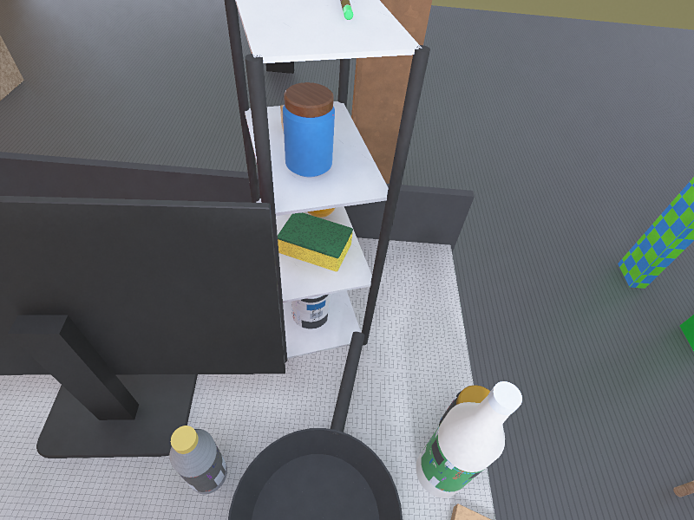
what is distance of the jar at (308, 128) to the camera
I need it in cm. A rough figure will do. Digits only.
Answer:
48
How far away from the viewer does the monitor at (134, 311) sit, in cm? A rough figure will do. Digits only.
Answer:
49
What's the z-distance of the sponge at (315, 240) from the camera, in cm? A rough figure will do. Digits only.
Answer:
66
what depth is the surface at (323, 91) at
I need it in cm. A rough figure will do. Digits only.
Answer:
49
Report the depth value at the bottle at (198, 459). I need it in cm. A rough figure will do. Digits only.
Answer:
53
